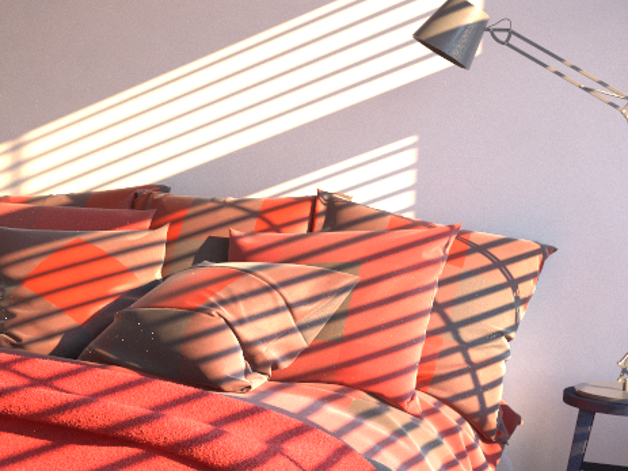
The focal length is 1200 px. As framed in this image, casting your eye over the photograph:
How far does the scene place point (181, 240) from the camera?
3965 mm

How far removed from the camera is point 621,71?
12.8 feet

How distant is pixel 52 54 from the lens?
179 inches

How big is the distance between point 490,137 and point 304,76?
2.23 ft

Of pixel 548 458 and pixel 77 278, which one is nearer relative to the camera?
pixel 77 278

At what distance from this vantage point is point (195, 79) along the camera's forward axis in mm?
4360

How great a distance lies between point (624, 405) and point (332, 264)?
894 millimetres

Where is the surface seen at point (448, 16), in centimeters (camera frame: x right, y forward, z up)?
(37, 347, 62)

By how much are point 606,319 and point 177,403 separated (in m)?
1.83

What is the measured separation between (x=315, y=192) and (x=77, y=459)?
213 cm

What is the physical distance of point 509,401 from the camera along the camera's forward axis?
406 cm

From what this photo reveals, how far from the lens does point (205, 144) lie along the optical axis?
4.36 meters

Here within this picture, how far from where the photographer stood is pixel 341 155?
4.20m

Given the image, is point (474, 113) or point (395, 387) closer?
point (395, 387)

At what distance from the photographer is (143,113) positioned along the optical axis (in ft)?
14.5

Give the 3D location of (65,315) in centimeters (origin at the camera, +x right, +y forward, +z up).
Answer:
(-75, 356, -24)

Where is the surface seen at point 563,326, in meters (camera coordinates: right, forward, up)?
(0.80, 3.99, -0.30)

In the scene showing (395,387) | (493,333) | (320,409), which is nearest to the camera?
(320,409)

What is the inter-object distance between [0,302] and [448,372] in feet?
4.52

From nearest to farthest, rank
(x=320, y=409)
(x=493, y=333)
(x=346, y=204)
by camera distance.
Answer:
(x=320, y=409) < (x=493, y=333) < (x=346, y=204)

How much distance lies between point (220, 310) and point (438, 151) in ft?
3.89

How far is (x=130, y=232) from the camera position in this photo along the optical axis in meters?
3.91

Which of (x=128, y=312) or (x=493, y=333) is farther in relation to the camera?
(x=493, y=333)
